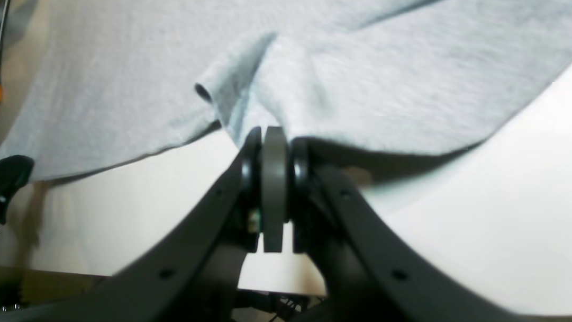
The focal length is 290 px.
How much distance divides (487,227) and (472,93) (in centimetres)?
5.9

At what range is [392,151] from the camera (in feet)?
0.444

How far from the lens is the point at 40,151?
472 millimetres

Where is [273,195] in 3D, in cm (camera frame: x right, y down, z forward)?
(-0.4, 1.1, 8.9)

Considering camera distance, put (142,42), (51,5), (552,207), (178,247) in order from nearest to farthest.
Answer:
(178,247) → (552,207) → (142,42) → (51,5)

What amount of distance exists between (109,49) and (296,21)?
279mm

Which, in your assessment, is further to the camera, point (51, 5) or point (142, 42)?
point (51, 5)

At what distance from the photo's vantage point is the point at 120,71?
33.2 cm

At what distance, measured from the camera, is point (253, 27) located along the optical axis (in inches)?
8.47

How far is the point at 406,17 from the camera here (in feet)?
0.501

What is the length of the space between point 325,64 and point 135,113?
0.755 ft

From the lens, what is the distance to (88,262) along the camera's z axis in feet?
1.113

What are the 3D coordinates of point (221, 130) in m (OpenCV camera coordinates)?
(-0.049, -0.024, 0.224)

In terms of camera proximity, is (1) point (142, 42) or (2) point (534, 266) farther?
(1) point (142, 42)

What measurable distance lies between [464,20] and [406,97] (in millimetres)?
43

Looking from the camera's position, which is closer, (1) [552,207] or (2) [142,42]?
(1) [552,207]

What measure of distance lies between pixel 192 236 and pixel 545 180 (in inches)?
5.29

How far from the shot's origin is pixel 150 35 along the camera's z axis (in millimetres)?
299

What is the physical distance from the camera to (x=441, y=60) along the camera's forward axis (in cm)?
14.1

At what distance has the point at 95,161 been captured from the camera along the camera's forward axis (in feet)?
1.151

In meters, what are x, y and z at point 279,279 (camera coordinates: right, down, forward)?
(-0.004, 0.076, 0.182)

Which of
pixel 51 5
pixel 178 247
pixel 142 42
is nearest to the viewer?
pixel 178 247

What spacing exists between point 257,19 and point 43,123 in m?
0.467
